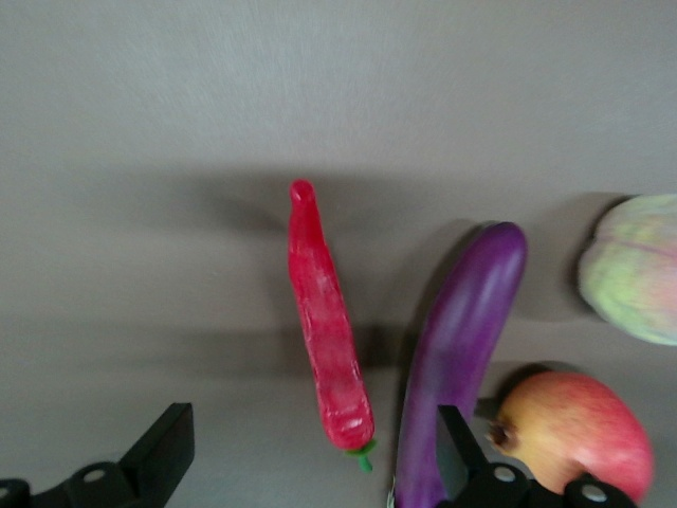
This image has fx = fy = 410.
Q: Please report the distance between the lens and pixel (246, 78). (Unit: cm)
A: Along the camera's viewing axis, pixel (246, 78) is 19.1 cm out.
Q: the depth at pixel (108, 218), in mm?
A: Seen from the camera, pixel (108, 218) lies at a depth of 202 mm.
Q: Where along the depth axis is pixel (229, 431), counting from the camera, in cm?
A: The camera sees pixel (229, 431) at a depth of 25.0 cm.
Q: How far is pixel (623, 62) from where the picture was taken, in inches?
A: The depth of pixel (623, 62) is 8.4 in.
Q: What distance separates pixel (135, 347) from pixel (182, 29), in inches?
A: The real-world distance between pixel (135, 347) and pixel (182, 29) is approximately 6.4 in.
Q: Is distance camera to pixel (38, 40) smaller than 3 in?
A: No
